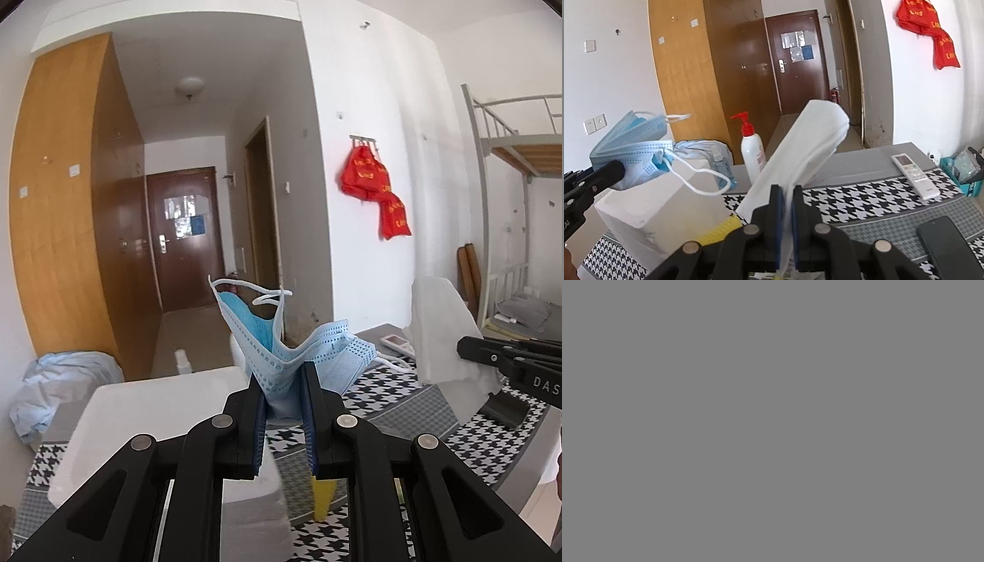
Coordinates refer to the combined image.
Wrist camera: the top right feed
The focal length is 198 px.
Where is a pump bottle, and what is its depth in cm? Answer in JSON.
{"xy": [752, 145], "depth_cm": 43.0}
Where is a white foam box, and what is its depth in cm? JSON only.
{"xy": [656, 210], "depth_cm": 19.2}
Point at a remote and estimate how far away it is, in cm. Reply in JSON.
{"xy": [914, 175], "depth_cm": 38.1}
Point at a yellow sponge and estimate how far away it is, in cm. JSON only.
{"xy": [721, 229], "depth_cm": 22.6}
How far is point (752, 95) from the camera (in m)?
2.304
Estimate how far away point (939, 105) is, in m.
1.157
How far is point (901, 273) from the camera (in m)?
0.051
